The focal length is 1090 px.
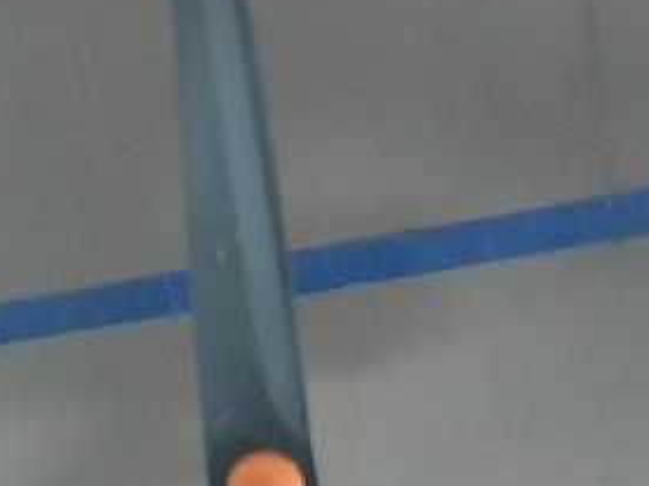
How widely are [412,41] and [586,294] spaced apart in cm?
6.9

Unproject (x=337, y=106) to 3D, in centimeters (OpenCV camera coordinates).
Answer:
(0.2, -3.0, 24.3)

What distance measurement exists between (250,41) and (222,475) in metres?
0.055

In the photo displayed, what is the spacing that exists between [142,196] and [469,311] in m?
0.079

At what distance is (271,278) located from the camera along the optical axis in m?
0.139

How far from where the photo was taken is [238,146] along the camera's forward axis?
0.138m

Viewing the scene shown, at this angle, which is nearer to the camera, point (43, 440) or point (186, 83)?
point (186, 83)

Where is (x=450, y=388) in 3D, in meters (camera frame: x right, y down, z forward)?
(0.029, 0.034, 0.255)

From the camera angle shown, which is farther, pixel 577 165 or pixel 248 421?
pixel 577 165

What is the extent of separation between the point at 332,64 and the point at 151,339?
74 mm

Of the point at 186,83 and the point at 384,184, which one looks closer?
the point at 186,83

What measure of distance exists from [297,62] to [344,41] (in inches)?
0.43

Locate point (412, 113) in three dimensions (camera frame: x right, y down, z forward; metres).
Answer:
(0.019, -0.028, 0.244)

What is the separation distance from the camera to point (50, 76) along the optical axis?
240mm

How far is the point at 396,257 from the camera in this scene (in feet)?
0.818

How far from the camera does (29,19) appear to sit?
237 mm

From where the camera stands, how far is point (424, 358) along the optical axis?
0.254 metres

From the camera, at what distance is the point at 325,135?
0.801 ft

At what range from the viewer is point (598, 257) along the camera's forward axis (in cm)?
25.1

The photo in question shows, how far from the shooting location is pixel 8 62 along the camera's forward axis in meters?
0.239

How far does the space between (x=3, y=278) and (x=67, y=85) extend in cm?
4.7
